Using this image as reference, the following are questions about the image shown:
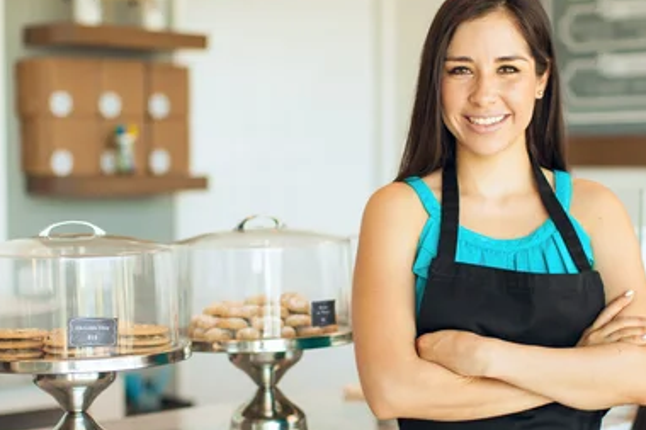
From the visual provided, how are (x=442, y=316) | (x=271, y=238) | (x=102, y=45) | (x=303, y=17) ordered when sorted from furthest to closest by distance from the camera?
(x=303, y=17) → (x=102, y=45) → (x=271, y=238) → (x=442, y=316)

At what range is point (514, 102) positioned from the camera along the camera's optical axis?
2006 mm

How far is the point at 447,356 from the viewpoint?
6.18 feet

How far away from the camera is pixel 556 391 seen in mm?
1878

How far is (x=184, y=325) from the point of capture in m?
2.41

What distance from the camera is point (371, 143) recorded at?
581 centimetres

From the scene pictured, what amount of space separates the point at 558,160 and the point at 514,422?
18.1 inches

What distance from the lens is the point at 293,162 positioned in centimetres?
557

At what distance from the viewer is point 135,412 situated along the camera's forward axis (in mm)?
4682

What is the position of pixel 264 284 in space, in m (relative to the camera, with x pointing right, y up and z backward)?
(-0.10, -0.12, -2.43)

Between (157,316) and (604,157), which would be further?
(604,157)

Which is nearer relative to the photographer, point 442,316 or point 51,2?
point 442,316

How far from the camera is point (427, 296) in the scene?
1.94 meters

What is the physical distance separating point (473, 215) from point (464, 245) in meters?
0.07

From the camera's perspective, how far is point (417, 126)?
210 cm

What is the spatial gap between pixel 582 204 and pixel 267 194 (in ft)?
11.4

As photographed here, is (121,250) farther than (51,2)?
No

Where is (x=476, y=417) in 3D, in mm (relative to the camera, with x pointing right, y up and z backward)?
(214, -282, -1885)

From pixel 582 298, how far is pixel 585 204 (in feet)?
0.54

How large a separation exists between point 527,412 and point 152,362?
23.0 inches

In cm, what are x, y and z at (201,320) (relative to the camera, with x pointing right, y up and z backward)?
(-21, -19, -240)

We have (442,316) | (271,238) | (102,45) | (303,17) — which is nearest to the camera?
(442,316)

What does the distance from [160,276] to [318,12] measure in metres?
3.52
